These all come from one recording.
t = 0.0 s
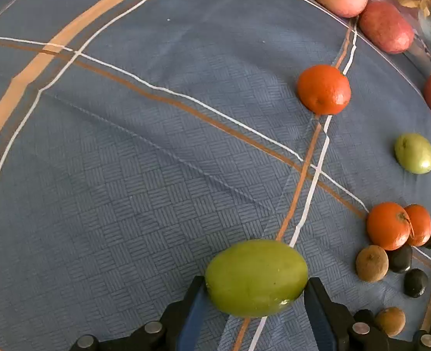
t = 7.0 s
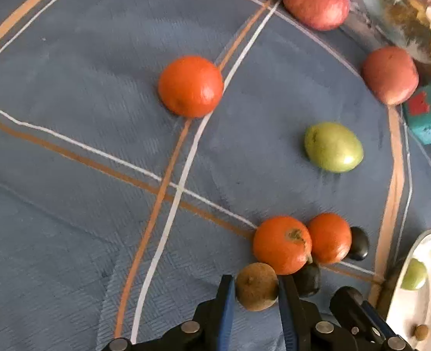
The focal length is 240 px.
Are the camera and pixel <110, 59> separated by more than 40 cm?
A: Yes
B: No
B
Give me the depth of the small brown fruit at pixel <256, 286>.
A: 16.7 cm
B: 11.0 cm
B
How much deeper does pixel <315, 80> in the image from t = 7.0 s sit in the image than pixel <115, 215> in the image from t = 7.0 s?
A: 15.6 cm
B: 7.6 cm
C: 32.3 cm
B
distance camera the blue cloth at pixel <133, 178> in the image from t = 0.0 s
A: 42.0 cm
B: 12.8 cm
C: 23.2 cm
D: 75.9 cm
B
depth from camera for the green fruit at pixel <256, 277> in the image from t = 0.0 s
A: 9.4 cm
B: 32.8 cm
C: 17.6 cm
A
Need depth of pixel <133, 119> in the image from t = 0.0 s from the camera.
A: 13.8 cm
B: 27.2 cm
A
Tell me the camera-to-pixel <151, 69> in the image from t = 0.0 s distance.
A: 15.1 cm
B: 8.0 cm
A
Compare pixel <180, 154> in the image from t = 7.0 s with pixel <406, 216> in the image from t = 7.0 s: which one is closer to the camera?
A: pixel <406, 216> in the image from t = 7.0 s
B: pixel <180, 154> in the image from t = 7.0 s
B
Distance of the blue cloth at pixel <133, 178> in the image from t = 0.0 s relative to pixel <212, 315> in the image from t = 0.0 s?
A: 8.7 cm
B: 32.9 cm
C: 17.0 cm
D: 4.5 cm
A
